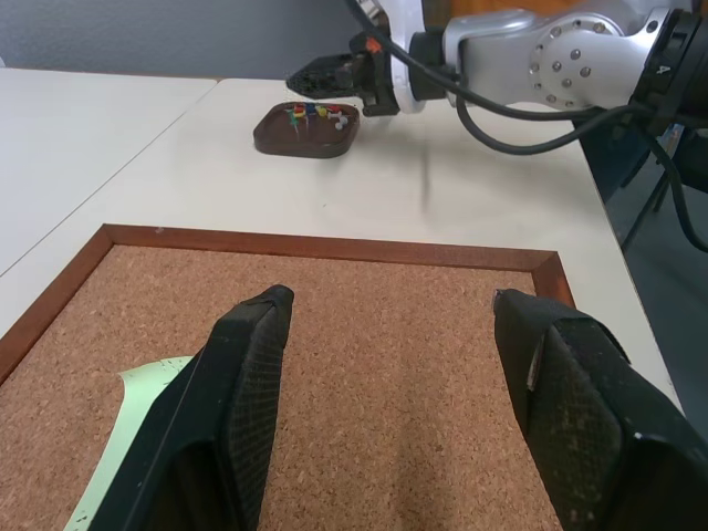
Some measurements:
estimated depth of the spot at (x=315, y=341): 21.6 cm
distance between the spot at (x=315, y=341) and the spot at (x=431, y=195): 16.0 cm
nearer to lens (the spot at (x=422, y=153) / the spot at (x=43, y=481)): The spot at (x=43, y=481)
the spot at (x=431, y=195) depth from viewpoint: 32.3 cm
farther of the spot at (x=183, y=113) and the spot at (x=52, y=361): The spot at (x=183, y=113)
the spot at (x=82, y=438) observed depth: 18.0 cm
